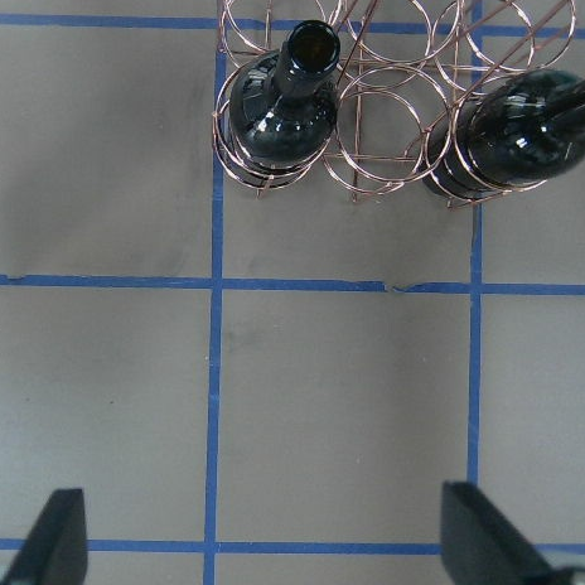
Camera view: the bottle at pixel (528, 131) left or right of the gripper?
right

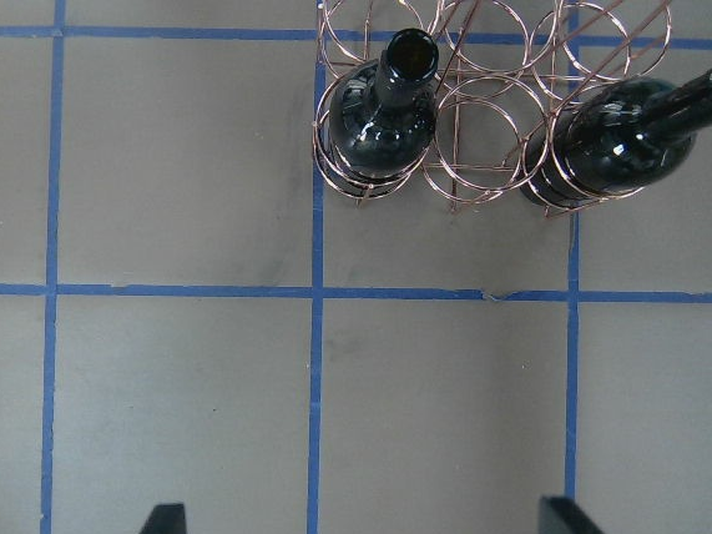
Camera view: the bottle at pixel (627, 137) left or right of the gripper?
right

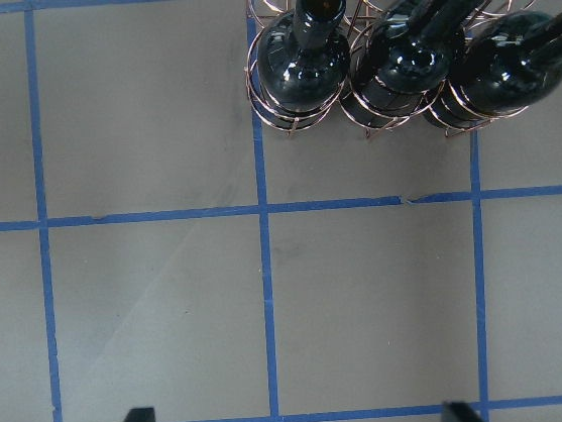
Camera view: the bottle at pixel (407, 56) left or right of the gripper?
right

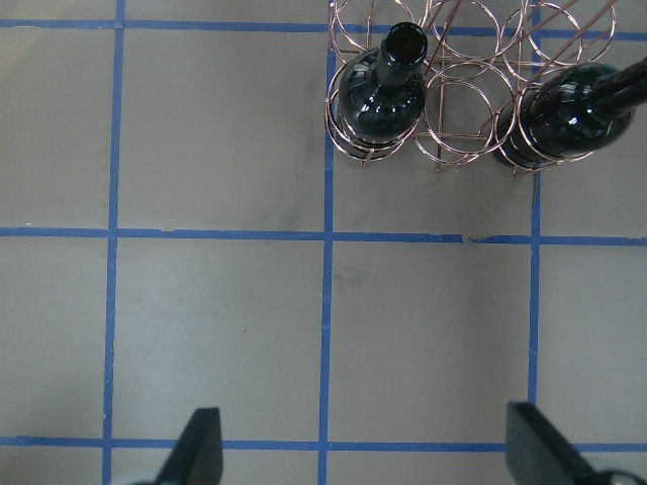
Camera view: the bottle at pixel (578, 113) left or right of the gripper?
right

